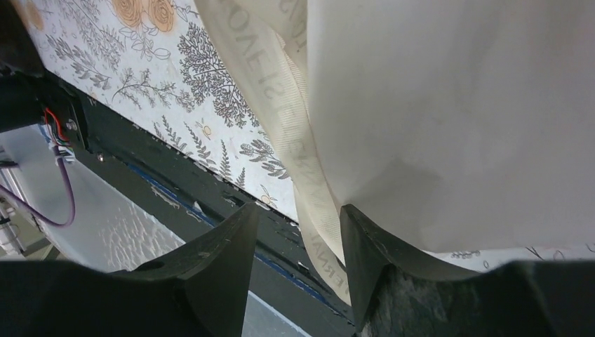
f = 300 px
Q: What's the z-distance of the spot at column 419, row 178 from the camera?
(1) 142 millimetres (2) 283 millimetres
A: (1) 142 millimetres
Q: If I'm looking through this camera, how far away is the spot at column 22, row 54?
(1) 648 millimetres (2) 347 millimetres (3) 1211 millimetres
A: (2) 347 millimetres
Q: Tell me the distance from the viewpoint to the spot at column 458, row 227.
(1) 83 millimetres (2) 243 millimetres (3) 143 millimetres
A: (3) 143 millimetres
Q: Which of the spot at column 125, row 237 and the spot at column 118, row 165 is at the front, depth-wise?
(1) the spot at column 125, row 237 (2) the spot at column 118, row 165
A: (2) the spot at column 118, row 165
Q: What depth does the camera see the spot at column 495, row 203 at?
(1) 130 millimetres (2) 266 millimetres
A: (1) 130 millimetres
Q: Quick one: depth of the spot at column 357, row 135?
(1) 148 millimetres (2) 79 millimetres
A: (1) 148 millimetres
